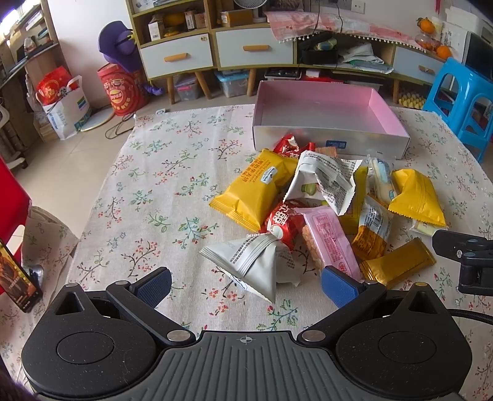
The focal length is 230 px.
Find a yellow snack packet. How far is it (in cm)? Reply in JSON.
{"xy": [247, 201], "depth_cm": 25.7}
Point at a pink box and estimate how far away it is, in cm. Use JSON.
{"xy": [351, 118], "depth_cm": 39.5}
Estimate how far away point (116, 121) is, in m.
1.189
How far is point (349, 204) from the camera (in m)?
0.216
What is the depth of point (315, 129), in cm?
30.3
